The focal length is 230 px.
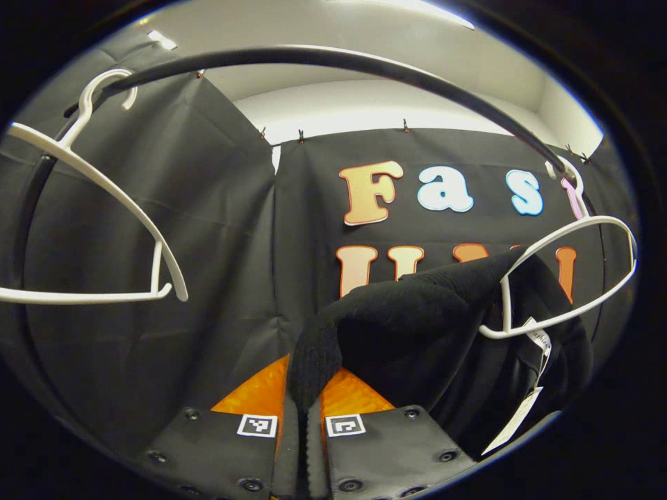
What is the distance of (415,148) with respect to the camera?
37.01 inches

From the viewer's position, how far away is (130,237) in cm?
37.1

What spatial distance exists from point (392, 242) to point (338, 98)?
5.902 feet

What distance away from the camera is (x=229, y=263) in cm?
77.3

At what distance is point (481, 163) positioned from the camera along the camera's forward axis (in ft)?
2.586

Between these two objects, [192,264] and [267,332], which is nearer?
[192,264]

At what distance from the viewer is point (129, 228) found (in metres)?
0.368

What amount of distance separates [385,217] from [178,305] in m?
0.822

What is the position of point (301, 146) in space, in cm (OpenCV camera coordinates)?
(-17.3, -71.4, 120.8)

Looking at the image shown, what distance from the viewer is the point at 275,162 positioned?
1236mm

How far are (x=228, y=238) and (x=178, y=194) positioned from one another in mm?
289

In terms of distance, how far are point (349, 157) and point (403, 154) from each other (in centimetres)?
28.0

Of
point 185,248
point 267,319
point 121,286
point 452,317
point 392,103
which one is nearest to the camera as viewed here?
point 452,317

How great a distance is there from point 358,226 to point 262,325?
1.993 ft

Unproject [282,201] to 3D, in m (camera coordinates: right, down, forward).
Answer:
(-0.260, -0.291, 1.105)

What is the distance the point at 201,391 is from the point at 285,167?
1295 millimetres

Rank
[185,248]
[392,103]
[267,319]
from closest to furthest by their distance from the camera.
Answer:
1. [185,248]
2. [267,319]
3. [392,103]

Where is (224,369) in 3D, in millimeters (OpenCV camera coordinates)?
(-376, 495, 624)

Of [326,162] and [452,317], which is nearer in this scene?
[452,317]

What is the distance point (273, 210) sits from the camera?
1096 millimetres

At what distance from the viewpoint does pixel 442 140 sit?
0.900 m

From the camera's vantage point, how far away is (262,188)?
3.482ft

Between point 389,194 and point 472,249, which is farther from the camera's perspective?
point 389,194
